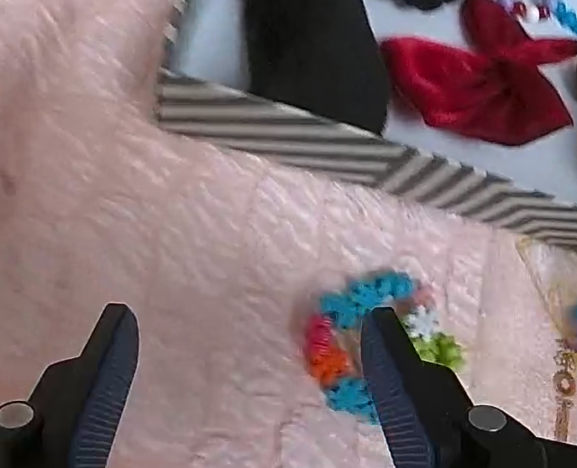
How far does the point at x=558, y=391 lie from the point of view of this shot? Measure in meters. The point at x=558, y=391 sits about 0.184 meters away.
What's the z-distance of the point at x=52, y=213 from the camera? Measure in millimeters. 154 millimeters or so.
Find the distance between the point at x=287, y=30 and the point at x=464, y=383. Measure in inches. roughly 5.5 inches
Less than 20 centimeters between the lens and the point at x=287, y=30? Yes.
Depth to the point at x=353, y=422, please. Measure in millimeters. Roughly 160 millimeters.
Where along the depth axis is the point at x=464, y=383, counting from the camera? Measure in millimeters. Somewhere near 174 millimeters.
